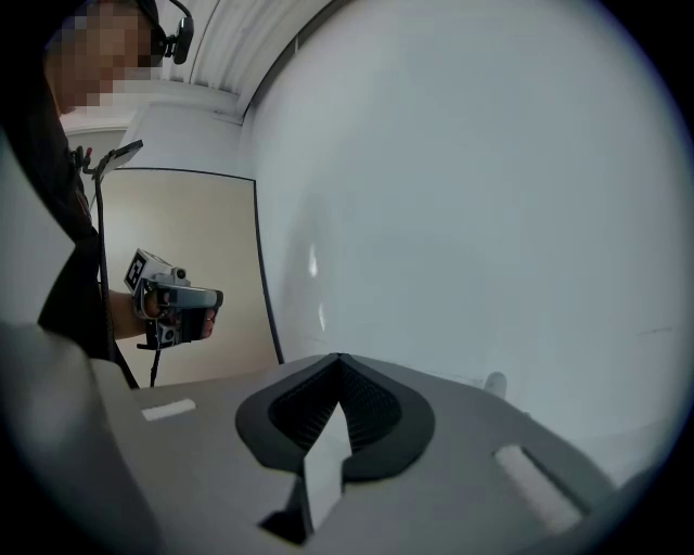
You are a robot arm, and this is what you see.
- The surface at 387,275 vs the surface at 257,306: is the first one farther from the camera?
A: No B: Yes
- A: No
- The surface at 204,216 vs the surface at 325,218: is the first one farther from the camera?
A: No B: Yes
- B: Yes
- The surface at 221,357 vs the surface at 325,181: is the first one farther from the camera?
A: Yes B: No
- A: Yes
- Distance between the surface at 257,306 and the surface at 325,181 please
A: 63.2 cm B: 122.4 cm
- A: 63.2 cm
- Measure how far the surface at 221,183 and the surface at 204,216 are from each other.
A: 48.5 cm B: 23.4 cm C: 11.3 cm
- B: 23.4 cm
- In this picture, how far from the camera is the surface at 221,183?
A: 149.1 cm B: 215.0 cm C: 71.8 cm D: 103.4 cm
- C: 71.8 cm
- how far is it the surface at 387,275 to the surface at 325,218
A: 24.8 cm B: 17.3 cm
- A: 24.8 cm
